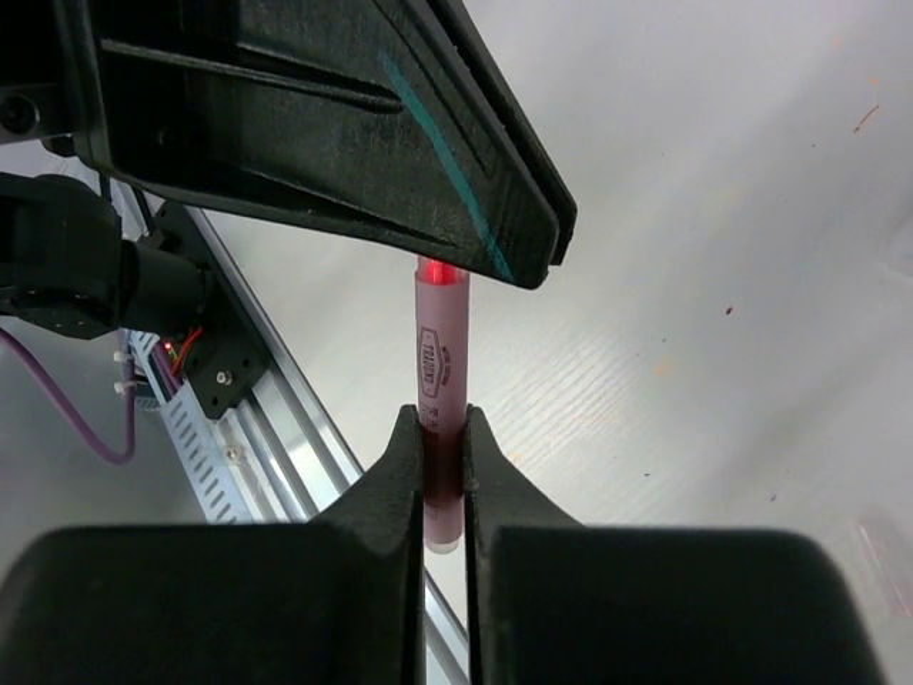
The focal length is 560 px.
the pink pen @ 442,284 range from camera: 10.4 centimetres
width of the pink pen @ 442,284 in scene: 1.0 centimetres
